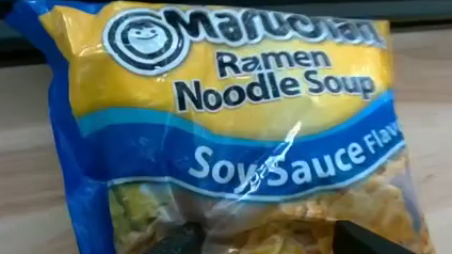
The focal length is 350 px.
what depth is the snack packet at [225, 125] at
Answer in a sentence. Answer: The distance from the camera to the snack packet is 3.8 inches.
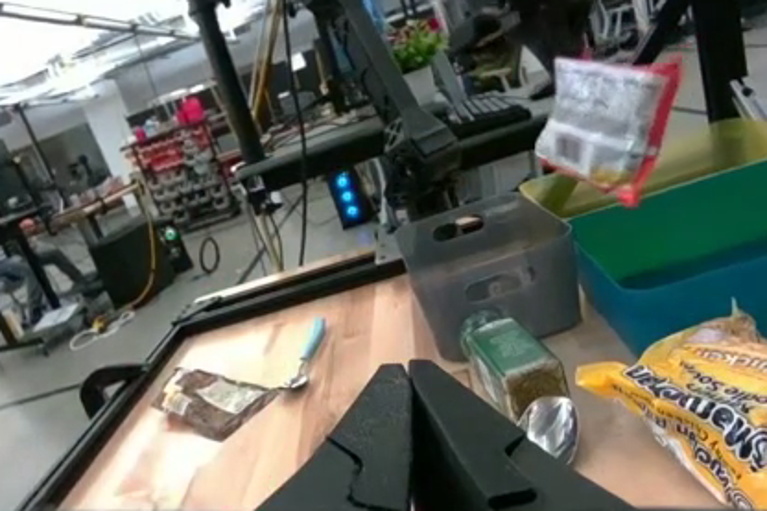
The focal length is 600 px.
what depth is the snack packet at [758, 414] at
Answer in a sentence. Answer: The distance from the camera to the snack packet at [758, 414] is 10.5 inches.
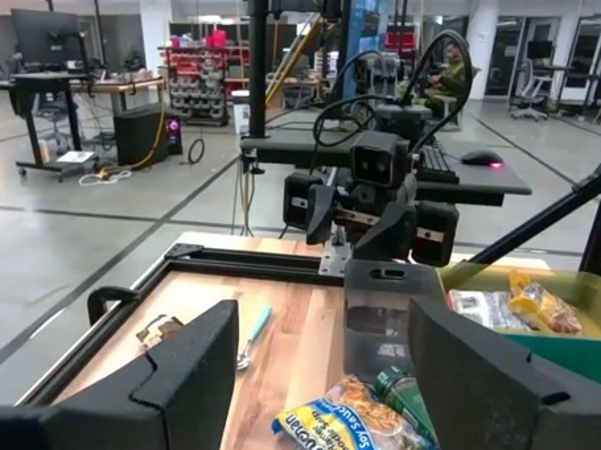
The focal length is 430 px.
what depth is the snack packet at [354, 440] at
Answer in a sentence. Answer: The distance from the camera to the snack packet at [354, 440] is 16.3 inches.
